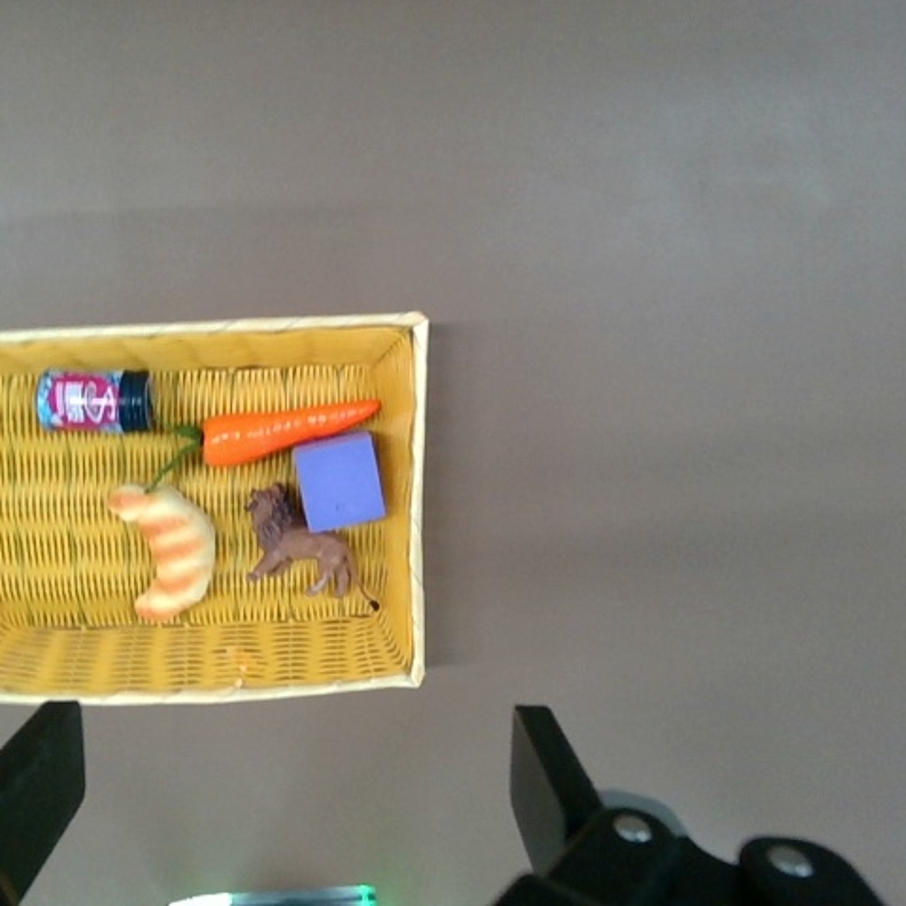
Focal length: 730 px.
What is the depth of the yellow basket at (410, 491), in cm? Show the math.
Actual size: about 28.5 cm
Edge pixels: (151, 324), (170, 703)
Apparent size = sqrt((170 - 151)^2 + (703 - 324)^2) = 379 px
Depth = focal length * actual size / apparent size = 730 * 28.5 / 379 = 54.9 cm
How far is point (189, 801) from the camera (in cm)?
65.8
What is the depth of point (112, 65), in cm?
53.5
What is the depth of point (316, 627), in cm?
61.0
